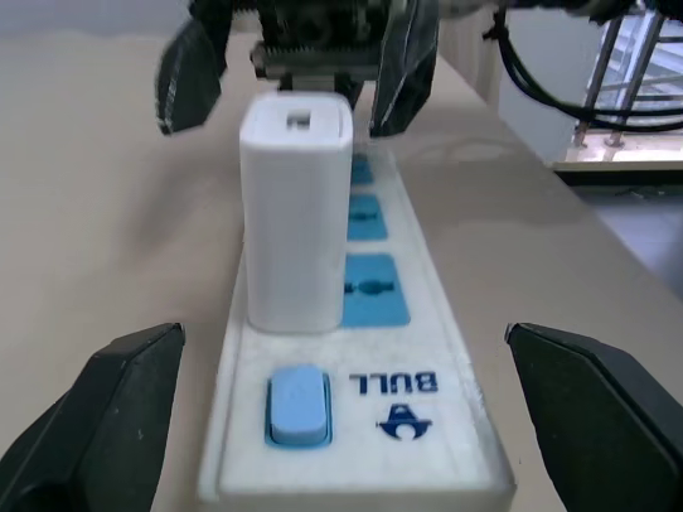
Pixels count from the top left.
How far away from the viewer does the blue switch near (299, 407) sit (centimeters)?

Approx. 10.6 centimeters

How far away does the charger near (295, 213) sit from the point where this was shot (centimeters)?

Approx. 11.0 centimeters

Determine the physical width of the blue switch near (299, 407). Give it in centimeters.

Approx. 1.3 centimeters

